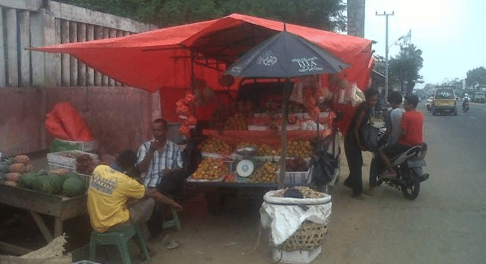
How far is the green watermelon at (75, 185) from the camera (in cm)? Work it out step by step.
Endpoints: (62, 186), (86, 186)
True span ≈ 25.3 cm
Span in the image = 86 − 62 = 24 px
Focal length ≈ 520 px
Depth = focal length × true span ÷ span in the image = 520 × 25.3 ÷ 24 = 548.2 cm
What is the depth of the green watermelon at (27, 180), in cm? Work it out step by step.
Endpoints: (33, 172), (25, 188)
True span ≈ 19.0 cm
Span in the image = √((33 − 25)² + (188 − 172)²) = 18 px
Depth = focal length × true span ÷ span in the image = 520 × 19.0 ÷ 18 = 548.9 cm
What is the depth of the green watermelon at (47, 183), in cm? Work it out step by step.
Endpoints: (34, 184), (62, 184)
True span ≈ 28.7 cm
Span in the image = 62 − 34 = 28 px
Depth = focal length × true span ÷ span in the image = 520 × 28.7 ÷ 28 = 533.0 cm
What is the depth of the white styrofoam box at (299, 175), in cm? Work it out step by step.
Endpoints: (285, 178), (310, 175)
True span ≈ 32.0 cm
Span in the image = √((310 − 285)² + (178 − 175)²) = 25 px
Depth = focal length × true span ÷ span in the image = 520 × 32.0 ÷ 25 = 665.6 cm
